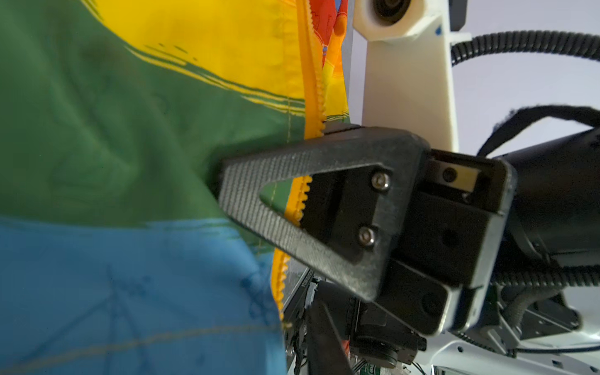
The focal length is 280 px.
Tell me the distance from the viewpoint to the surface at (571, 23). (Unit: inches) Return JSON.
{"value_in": 19.4}

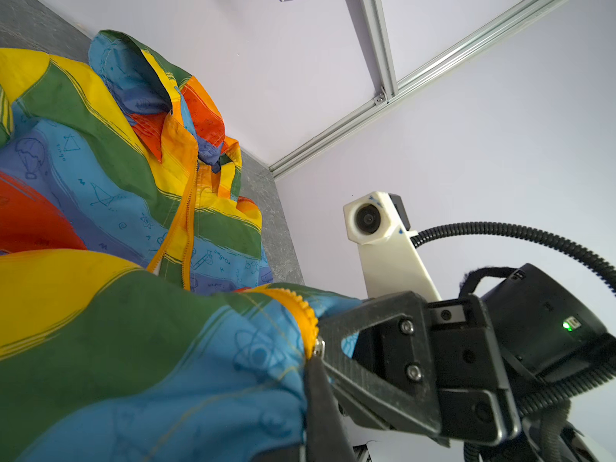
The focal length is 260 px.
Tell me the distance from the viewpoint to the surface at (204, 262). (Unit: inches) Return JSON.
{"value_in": 14.3}

